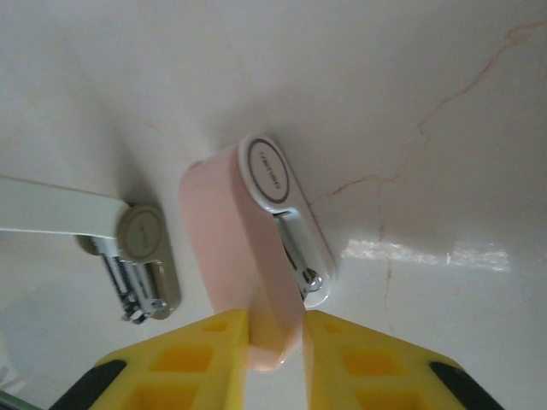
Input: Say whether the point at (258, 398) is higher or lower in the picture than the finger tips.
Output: lower
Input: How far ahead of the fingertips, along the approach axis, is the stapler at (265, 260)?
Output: 0.7 cm
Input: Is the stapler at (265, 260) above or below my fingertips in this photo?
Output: above
